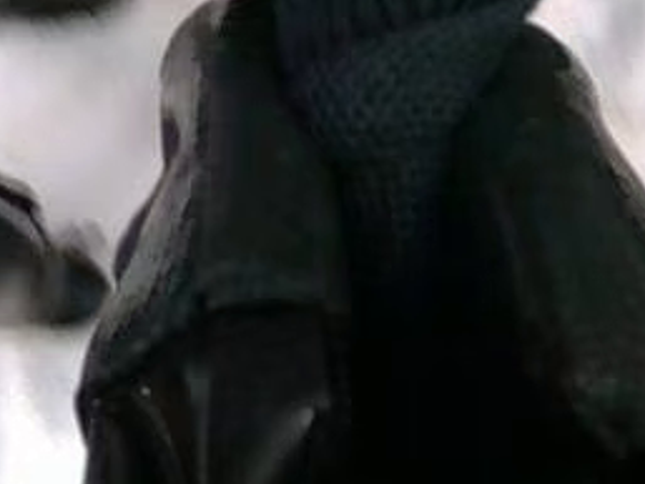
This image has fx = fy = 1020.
**Out of the point at <460, 91> and the point at <641, 63>, which one is the farther away?
A: the point at <460, 91>
B: the point at <641, 63>**
B

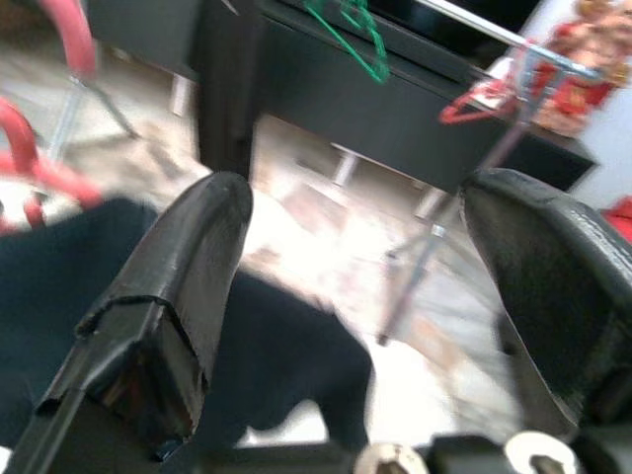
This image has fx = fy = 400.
**Out of the point at <501, 258> and the point at <596, 429>, which one is the farther away?
A: the point at <596, 429>
B: the point at <501, 258>**
B

